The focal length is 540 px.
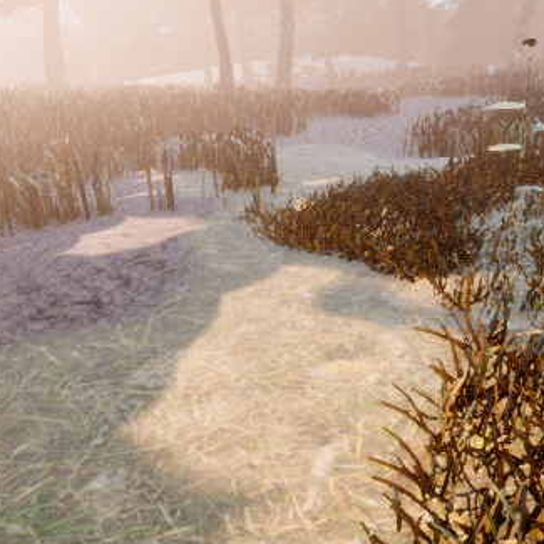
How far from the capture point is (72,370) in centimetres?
455

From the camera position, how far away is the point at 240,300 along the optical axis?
19.5ft

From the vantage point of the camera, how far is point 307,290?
618 centimetres

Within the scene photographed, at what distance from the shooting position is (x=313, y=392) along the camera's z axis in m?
4.10

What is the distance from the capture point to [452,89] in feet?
122

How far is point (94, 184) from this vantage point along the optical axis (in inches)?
407

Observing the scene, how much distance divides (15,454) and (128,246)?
17.2 feet

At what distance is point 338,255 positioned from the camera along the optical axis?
7.36 m

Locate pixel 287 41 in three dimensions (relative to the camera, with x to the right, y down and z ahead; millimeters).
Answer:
(899, -17892, 43505)

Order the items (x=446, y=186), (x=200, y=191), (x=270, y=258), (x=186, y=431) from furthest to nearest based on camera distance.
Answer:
(x=200, y=191)
(x=446, y=186)
(x=270, y=258)
(x=186, y=431)

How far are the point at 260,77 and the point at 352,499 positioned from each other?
254 ft

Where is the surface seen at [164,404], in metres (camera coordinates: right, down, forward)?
(-0.83, 1.02, 3.99)

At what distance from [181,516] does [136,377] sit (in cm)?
170

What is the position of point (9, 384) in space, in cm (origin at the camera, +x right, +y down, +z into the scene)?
(-230, 98, 437)

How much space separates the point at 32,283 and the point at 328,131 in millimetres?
19729

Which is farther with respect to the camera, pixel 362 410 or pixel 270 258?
pixel 270 258

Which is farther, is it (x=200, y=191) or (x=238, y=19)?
(x=238, y=19)

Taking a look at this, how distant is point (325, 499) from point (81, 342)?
10.1ft

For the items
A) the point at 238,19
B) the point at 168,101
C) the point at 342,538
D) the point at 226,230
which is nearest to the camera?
the point at 342,538

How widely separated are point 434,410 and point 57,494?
101 inches

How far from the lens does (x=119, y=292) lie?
21.0ft

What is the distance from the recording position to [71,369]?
4.58m
